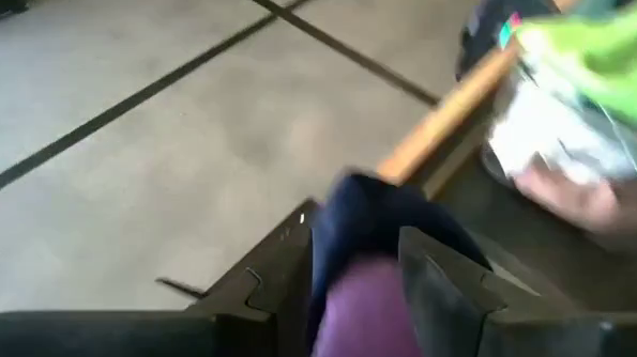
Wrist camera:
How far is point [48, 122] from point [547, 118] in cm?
187

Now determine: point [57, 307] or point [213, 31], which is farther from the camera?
point [213, 31]

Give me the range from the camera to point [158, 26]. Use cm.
188

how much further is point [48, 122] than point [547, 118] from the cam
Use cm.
127

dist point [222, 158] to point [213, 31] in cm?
84

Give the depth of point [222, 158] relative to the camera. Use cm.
141

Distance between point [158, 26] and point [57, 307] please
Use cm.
145

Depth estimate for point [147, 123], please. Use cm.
151

